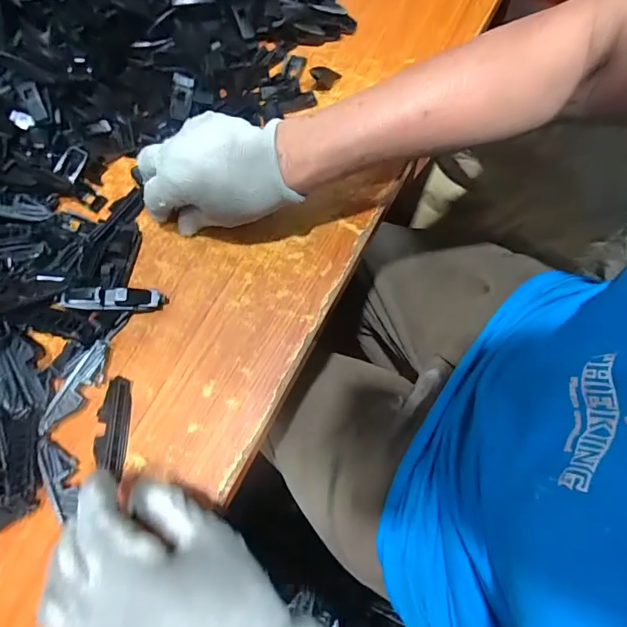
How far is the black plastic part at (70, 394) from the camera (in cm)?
33.8
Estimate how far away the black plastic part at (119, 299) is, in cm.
34.9
